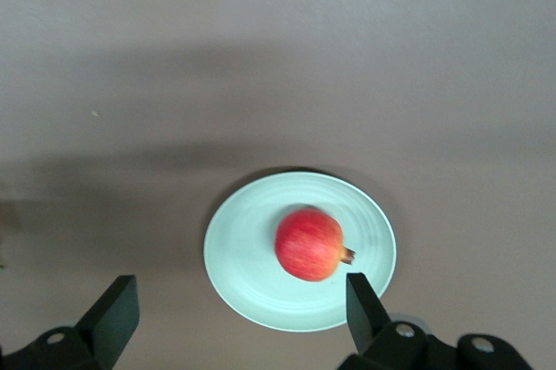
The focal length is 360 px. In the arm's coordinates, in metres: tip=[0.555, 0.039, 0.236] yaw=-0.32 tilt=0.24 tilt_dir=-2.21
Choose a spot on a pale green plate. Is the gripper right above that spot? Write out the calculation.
Pale green plate: pixel (246, 282)
Going straight down, the gripper lands at: (270, 132)
Error right in the image ~ -0.029 m
Error up in the image ~ -0.197 m
Image right, in the arm's axes = (cos(yaw), sin(yaw)) = (cos(-0.32), sin(-0.32)) = (0.949, -0.315)
Image up, in the arm's axes = (-sin(yaw), cos(yaw)) = (0.315, 0.949)
Move = error right * image right + error up * image up = -0.029 * (0.949, -0.315) + (-0.197) * (0.315, 0.949) = (-0.090, -0.178) m
New position = tip + move = (0.555, 0.039) + (-0.090, -0.178) = (0.465, -0.139) m
Distance to move = sqrt((-0.090)**2 + (-0.178)**2) = 0.199 m
Lined up (within 0.02 m)? 0.199 >= 0.02, so no
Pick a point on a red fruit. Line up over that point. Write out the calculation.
Red fruit: pixel (309, 245)
Going straight down, the gripper lands at: (270, 132)
Error right in the image ~ 0.044 m
Error up in the image ~ -0.100 m
Image right, in the arm's axes = (cos(yaw), sin(yaw)) = (cos(-0.32), sin(-0.32)) = (0.949, -0.315)
Image up, in the arm's axes = (-sin(yaw), cos(yaw)) = (0.315, 0.949)
Move = error right * image right + error up * image up = 0.044 * (0.949, -0.315) + (-0.100) * (0.315, 0.949) = (0.010, -0.109) m
New position = tip + move = (0.555, 0.039) + (0.010, -0.109) = (0.565, -0.070) m
Distance to move = sqrt(0.010**2 + (-0.109)**2) = 0.109 m
Lined up to begin with (within 0.02 m)? 0.109 >= 0.02, so no
